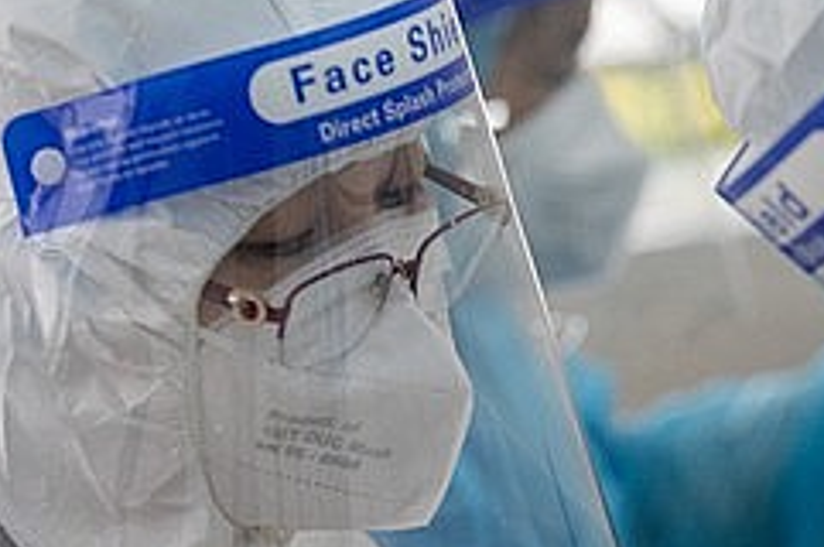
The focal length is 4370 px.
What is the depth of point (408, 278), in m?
1.636
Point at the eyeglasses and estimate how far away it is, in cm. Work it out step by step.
Position in the image: (350, 285)
Edges: (244, 323), (504, 199)
Apparent size = sqrt((504 - 244)**2 + (323 - 199)**2) = 288 px
Physical size ~ 10.6 cm
Distance from the camera = focal length * physical size / apparent size = 4370 * 10.6 / 288 = 160.8 cm
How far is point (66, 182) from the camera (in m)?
1.558
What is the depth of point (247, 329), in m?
1.603
